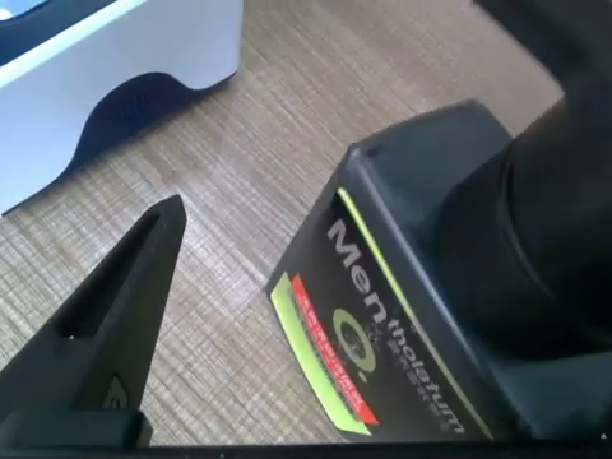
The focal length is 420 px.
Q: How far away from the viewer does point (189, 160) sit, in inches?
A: ~6.6 inches
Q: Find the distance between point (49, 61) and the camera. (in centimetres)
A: ~10.7 centimetres
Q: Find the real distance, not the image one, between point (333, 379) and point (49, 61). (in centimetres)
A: ~11.4 centimetres
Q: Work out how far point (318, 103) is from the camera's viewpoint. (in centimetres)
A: ~19.2 centimetres
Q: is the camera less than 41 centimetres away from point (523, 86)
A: yes
